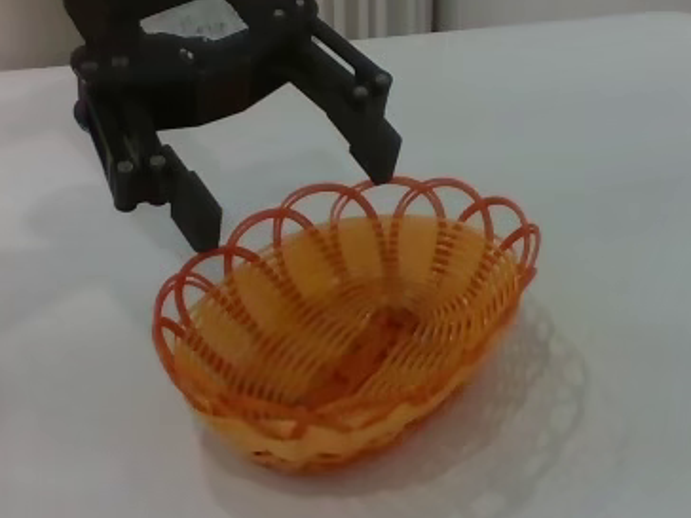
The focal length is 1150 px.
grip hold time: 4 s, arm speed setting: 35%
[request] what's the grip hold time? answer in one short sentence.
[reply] the grip hold time is 4 s.
[request] Compute the norm of the vector from the desk near <684, 505> to the basket near <350, 325>.
[reply] That's roughly 157 millimeters.
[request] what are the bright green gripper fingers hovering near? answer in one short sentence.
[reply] the gripper fingers are actually black, not green, and they're near the woven container.
[request] Along the viewing direction, how far away is the basket near <350, 325>?
[reply] 481 millimeters or so.
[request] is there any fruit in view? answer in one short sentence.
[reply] no, there isn't any fruit in view.
[request] Give the depth of pixel <466, 116> relative to the camera.
[reply] Roughly 686 millimeters from the viewpoint.
[request] Quick one: depth of the desk near <684, 505>?
[reply] The desk near <684, 505> sits about 384 millimeters away.
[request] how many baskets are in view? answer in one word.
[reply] one
